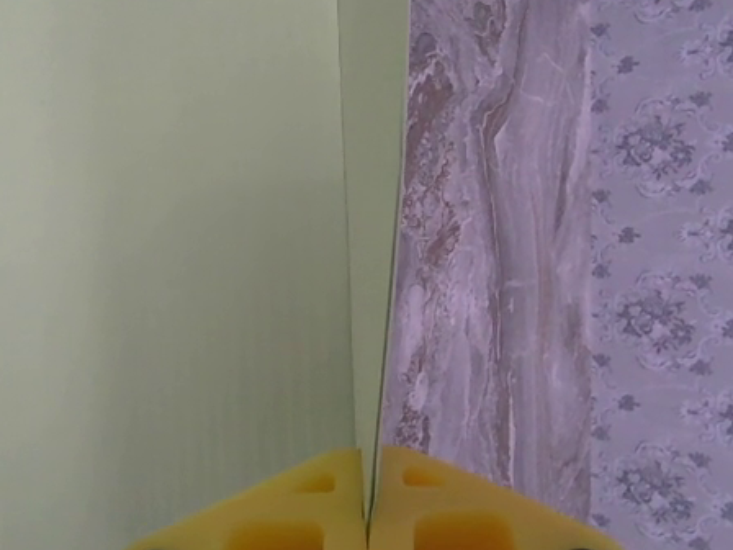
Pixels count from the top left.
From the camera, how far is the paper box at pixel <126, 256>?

14.3 cm

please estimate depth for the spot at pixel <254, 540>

7.4 cm

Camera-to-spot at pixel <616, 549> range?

6.6 cm

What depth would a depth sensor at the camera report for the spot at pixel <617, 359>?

45.0 cm

